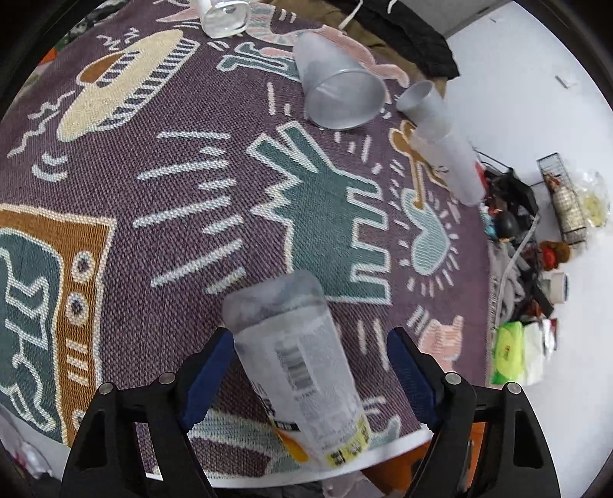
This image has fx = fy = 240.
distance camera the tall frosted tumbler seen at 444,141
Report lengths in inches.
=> approximately 9.8 in
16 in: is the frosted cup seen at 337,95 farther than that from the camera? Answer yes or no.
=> no
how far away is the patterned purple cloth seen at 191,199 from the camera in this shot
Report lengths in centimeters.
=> approximately 15.2 cm
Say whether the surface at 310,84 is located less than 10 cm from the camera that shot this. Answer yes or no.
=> no
